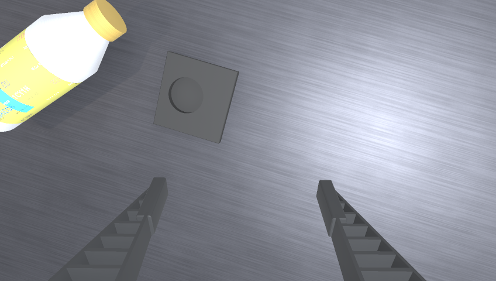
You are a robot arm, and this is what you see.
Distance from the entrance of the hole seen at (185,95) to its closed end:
0.6cm
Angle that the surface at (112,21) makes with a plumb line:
1 deg
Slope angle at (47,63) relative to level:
25 deg
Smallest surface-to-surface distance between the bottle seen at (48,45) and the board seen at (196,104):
3.5cm
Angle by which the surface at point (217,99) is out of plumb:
90 deg
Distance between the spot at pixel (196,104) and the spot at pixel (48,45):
11.7cm
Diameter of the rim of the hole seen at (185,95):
3.2cm
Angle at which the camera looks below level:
75 deg
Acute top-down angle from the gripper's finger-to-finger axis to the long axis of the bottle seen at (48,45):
31 deg
